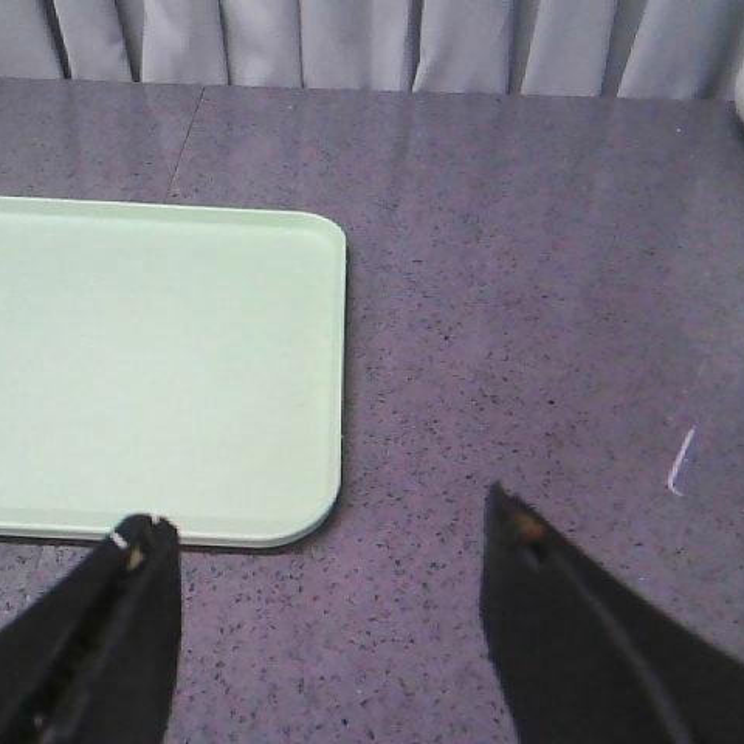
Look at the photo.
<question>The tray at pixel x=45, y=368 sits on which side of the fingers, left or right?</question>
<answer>Left</answer>
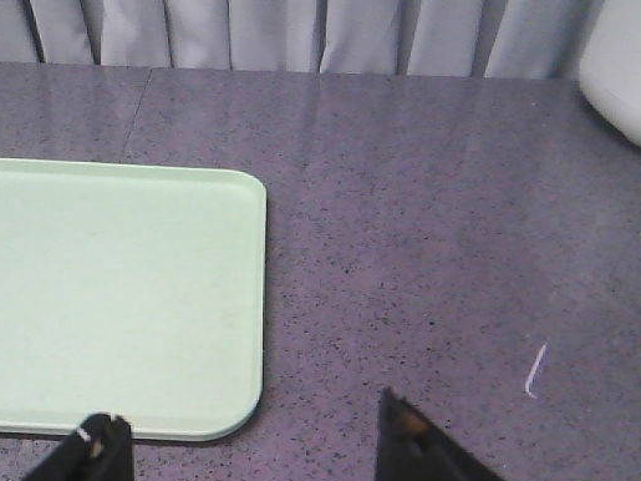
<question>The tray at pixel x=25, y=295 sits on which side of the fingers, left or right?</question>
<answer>Left</answer>
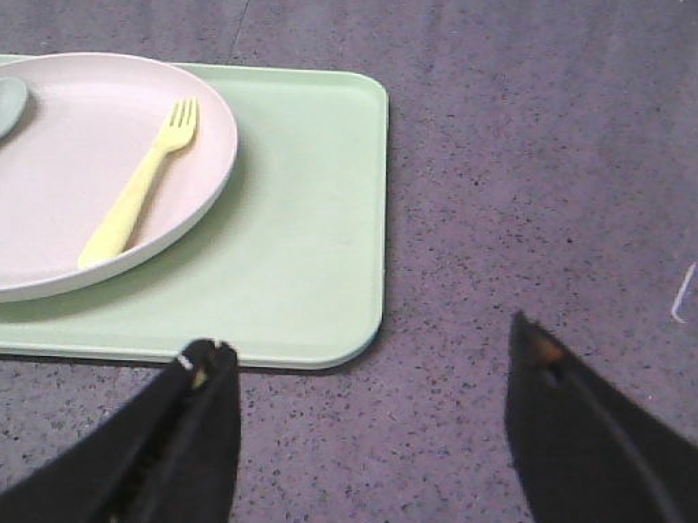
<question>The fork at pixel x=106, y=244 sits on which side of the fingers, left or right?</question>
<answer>Left</answer>
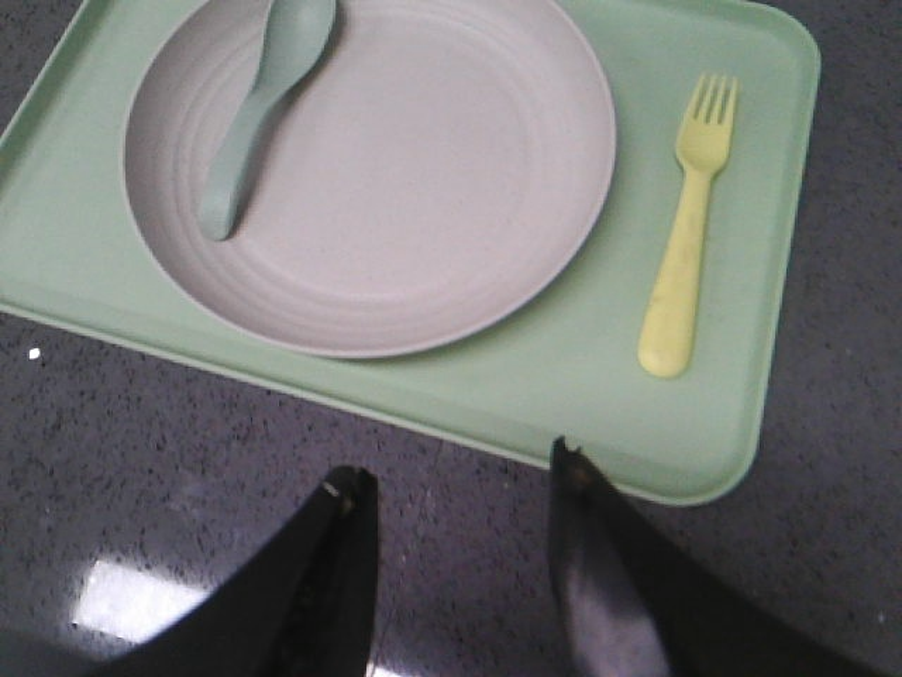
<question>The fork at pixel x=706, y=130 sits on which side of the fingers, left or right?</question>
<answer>Right</answer>
